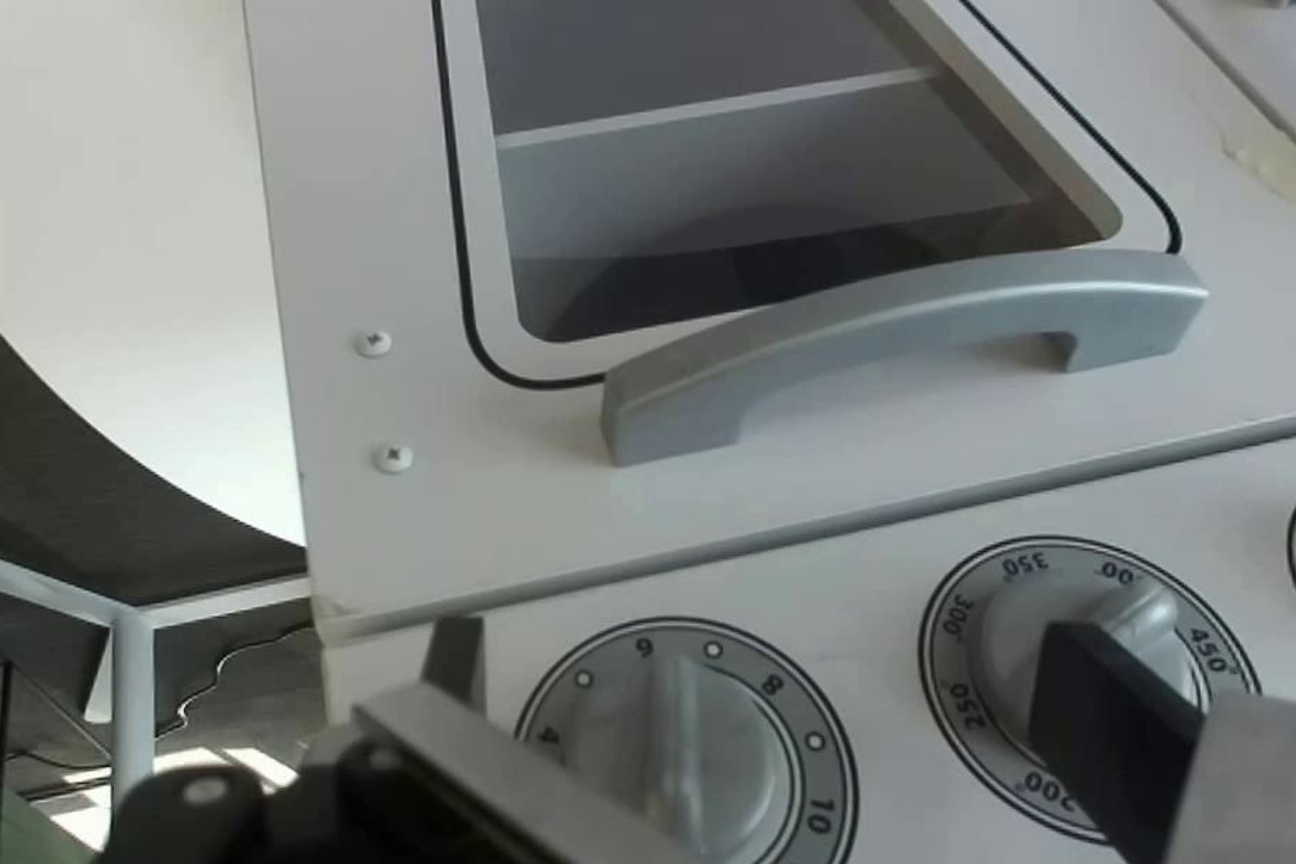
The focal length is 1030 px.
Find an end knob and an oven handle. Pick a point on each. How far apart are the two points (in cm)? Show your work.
End knob: pixel (687, 753), depth ≈ 16.2 cm
Oven handle: pixel (902, 316), depth ≈ 19.4 cm
Offset across the image ≈ 8.7 cm
Depth offset = 19.4 - 16.2 = 3.2 cm
Total distance = sqrt(offset across the image^2 + depth offset^2) = sqrt(8.7^2 + 3.2^2) = 9.3 cm
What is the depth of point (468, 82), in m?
0.282
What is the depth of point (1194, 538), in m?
0.200
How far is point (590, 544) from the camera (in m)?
0.200
